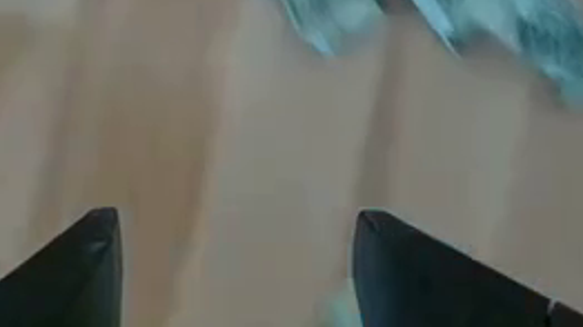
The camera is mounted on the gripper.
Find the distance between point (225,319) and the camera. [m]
Approximately 0.202 metres.

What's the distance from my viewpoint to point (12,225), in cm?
It's about 18.4 centimetres away.

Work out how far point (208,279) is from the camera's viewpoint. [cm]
Its depth is about 20.0 centimetres.

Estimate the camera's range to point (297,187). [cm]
Depth: 20.5 centimetres.

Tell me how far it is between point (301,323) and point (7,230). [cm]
Roughly 8.5 centimetres in a straight line.

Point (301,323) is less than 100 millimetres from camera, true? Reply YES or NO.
NO

